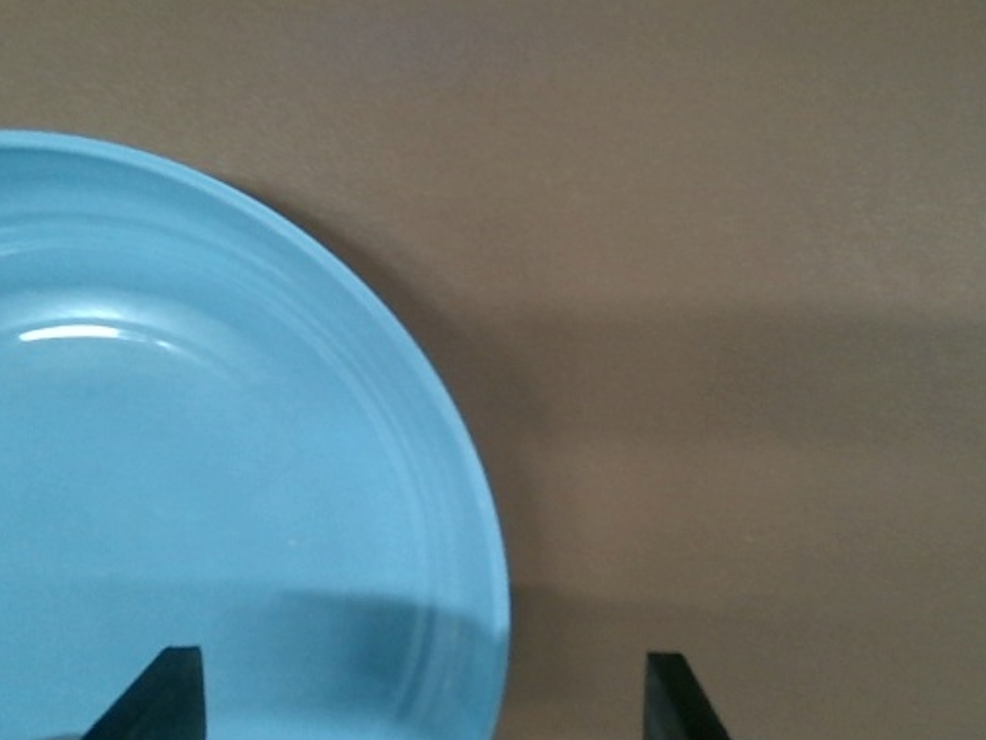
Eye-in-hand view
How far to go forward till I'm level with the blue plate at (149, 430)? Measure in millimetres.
16
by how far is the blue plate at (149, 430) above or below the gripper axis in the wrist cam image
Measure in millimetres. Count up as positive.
+50
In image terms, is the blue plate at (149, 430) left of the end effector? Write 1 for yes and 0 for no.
1
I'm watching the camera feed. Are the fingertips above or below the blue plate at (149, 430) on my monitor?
below
